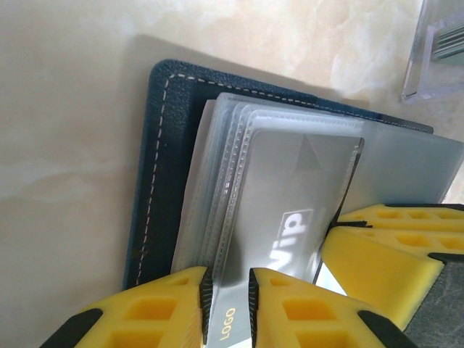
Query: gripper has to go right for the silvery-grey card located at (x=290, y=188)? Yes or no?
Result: Yes.
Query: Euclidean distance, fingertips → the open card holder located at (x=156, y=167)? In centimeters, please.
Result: About 5cm.
